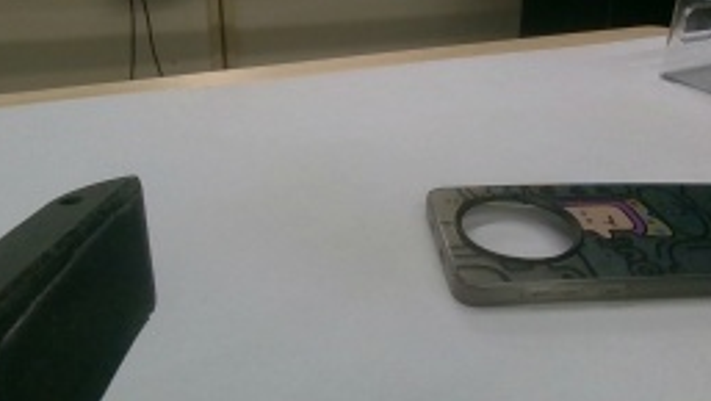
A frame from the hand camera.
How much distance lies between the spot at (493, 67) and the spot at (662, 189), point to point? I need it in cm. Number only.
23.5

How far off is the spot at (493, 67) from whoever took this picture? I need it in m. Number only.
0.502

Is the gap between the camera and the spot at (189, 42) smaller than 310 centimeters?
Yep

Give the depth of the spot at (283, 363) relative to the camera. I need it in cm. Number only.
20.8

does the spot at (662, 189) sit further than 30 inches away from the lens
Nope

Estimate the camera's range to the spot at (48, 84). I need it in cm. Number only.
136.5

